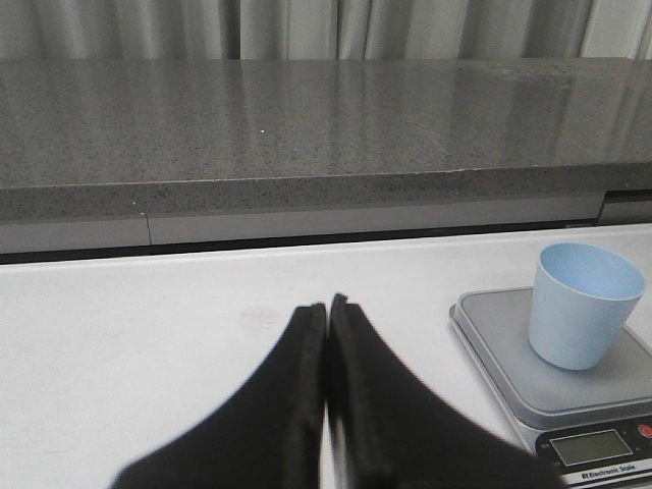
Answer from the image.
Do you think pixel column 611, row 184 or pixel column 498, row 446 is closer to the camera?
pixel column 498, row 446
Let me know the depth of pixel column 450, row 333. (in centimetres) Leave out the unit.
49.3
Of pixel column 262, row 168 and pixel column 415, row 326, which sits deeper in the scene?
pixel column 262, row 168
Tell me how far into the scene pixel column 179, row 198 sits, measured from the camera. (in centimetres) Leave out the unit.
55.9
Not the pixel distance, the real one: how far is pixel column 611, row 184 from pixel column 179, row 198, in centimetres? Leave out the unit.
53.6
